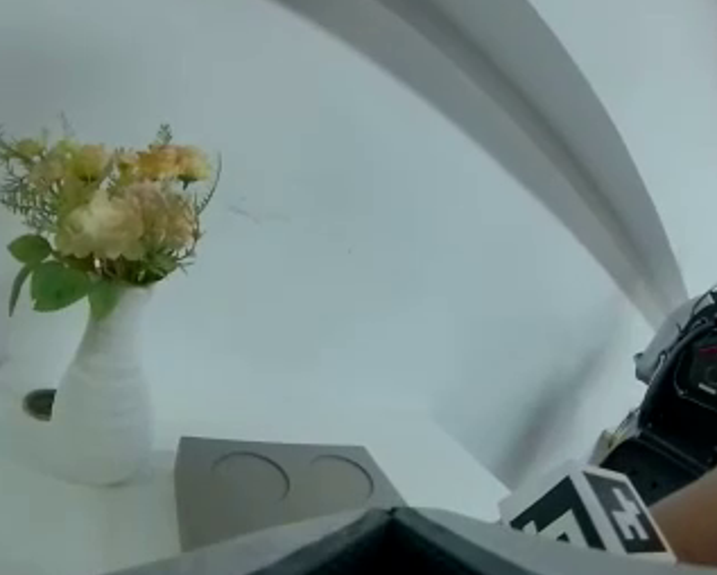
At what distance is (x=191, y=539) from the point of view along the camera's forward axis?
21.1 cm

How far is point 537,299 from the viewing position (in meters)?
0.835

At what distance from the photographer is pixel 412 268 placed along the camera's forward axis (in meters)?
0.632

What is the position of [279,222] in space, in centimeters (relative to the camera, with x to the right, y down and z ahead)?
(-11.7, -9.6, 50.8)

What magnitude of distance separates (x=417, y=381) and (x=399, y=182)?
1.350 ft

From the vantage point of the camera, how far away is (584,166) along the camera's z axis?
0.763 m

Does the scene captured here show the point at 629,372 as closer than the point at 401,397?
No

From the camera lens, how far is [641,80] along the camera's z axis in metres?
0.570

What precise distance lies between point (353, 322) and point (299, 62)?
41.9 centimetres

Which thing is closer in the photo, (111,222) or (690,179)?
(111,222)

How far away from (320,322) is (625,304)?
1.240m

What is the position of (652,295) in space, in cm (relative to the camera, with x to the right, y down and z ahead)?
(134.0, -1.5, 125.5)

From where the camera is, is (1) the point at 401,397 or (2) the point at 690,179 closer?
(1) the point at 401,397

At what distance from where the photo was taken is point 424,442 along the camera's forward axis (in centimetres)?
62.5

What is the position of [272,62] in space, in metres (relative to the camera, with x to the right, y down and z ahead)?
(-0.121, -0.314, 0.444)

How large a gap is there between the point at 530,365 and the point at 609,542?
2.965 feet

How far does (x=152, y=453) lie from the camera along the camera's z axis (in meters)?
0.336

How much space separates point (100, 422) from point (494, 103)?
77.3 centimetres

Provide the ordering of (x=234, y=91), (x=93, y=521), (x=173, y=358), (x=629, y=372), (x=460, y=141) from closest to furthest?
(x=93, y=521)
(x=234, y=91)
(x=173, y=358)
(x=460, y=141)
(x=629, y=372)

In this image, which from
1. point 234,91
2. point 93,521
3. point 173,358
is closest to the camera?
point 93,521

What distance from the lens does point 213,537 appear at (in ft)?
0.727

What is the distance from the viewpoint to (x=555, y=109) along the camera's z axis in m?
0.621

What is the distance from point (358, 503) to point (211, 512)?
0.159 meters
